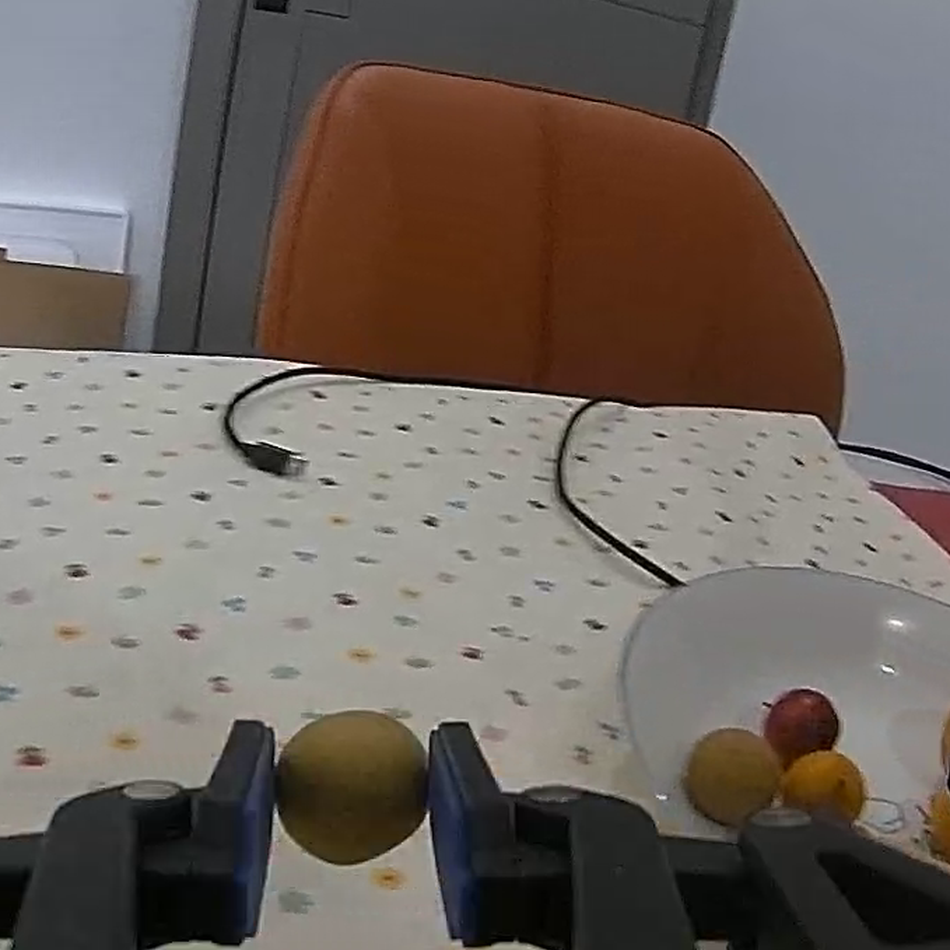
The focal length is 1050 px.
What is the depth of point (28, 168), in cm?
156.2
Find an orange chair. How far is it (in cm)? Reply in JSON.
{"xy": [543, 238], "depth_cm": 72.0}
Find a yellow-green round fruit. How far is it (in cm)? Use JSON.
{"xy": [353, 787], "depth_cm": 14.0}
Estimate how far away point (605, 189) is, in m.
0.73
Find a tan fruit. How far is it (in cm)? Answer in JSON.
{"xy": [735, 775], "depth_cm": 25.6}
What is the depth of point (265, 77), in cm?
154.6
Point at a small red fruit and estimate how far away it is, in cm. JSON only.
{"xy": [802, 719], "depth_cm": 28.4}
